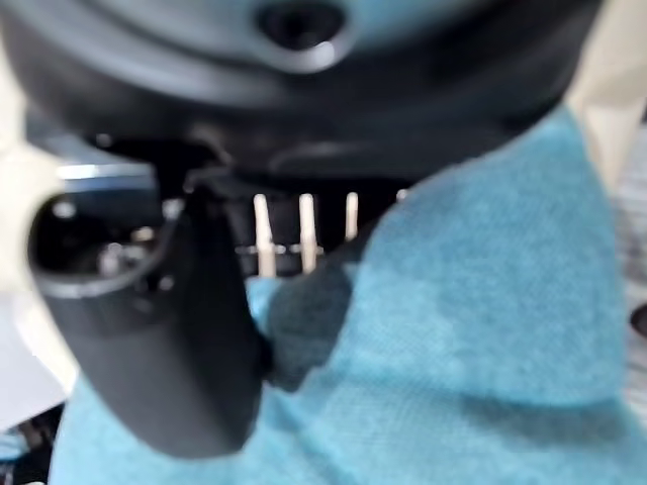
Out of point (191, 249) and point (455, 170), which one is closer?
point (191, 249)

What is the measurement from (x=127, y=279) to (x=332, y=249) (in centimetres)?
8.6

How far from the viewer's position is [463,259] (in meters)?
0.102

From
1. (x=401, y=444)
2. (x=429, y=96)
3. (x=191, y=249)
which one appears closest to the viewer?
(x=429, y=96)

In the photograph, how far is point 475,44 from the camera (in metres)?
0.044

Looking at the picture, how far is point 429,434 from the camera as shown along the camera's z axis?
0.101m

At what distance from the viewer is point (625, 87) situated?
0.531 ft

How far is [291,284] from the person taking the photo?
0.114 metres

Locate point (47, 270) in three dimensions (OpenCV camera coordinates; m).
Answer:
(-0.055, 0.003, 0.060)

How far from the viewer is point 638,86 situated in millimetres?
164

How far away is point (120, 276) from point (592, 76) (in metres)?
0.229

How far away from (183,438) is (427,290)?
86 mm

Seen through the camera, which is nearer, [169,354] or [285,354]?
[169,354]

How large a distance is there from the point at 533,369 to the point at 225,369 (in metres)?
0.099

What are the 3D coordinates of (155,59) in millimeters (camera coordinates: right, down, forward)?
(-24, -28, 44)

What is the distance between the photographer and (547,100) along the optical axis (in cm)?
5.6

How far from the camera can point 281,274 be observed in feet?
0.464

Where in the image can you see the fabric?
(486,334)
